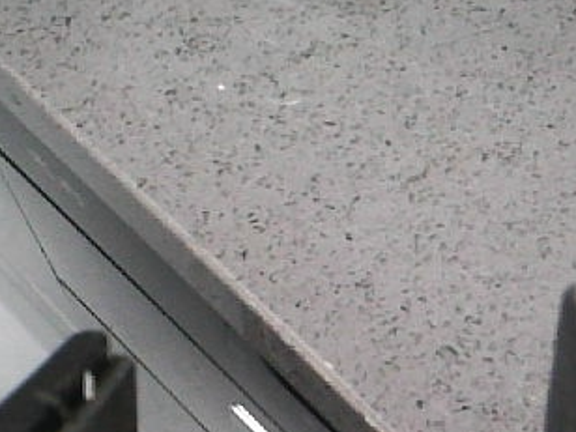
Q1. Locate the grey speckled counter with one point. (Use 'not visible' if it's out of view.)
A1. (475, 182)

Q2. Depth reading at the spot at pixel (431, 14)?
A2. Approx. 13.8 in

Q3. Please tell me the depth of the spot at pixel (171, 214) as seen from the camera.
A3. Approx. 12.1 in

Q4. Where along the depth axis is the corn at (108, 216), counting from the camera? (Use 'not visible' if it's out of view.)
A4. not visible

